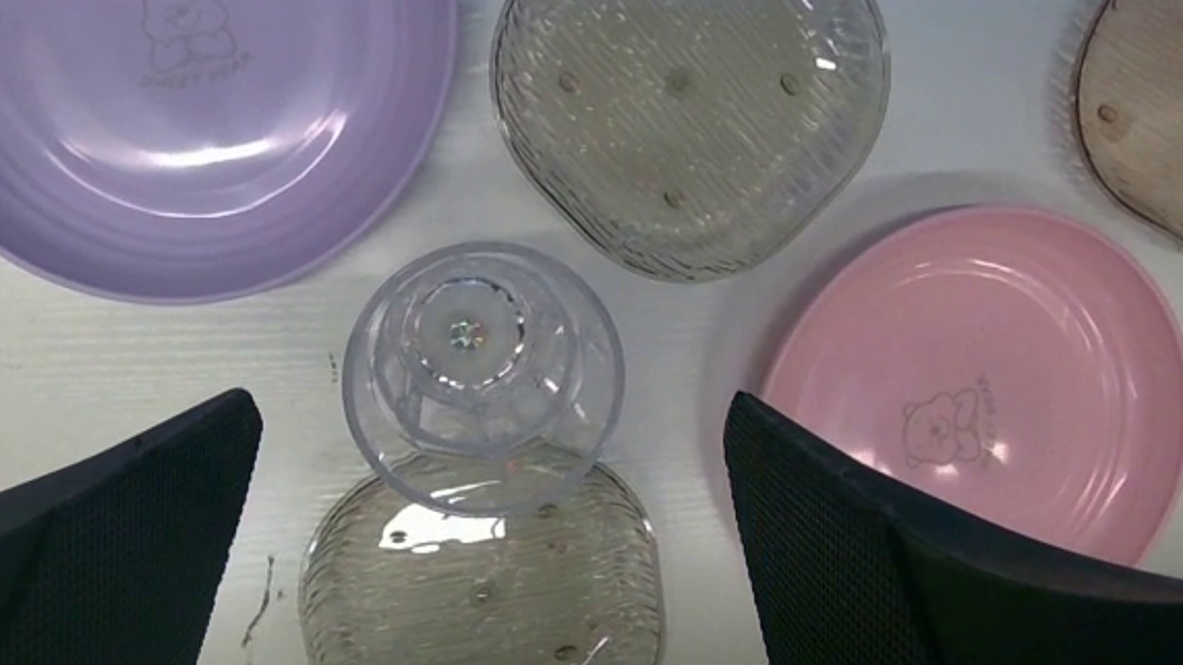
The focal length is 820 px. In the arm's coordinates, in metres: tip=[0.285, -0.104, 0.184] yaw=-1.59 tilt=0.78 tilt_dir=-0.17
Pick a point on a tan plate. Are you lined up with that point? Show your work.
Tan plate: at (1130, 69)
Going straight down, the gripper lands at: (443, 308)
Offset right in the image ≈ 0.290 m
Offset up in the image ≈ 0.099 m
Image right, in the arm's axes = (cos(yaw), sin(yaw)) = (cos(-1.59), sin(-1.59)) = (-0.019, -1.000)
Image up, in the arm's axes = (-sin(yaw), cos(yaw)) = (1.000, -0.019)
Move = offset right × image right + offset up × image up = 0.290 × (-0.019, -1.000) + 0.099 × (1.000, -0.019) = (0.093, -0.292) m
Target = tip + move = (0.285, -0.104) + (0.093, -0.292) = (0.378, -0.396) m
Length of the move = √(0.093² + (-0.292)²) = 0.306 m
Lined up (within 0.02 m)? 0.306 ≥ 0.02, so no
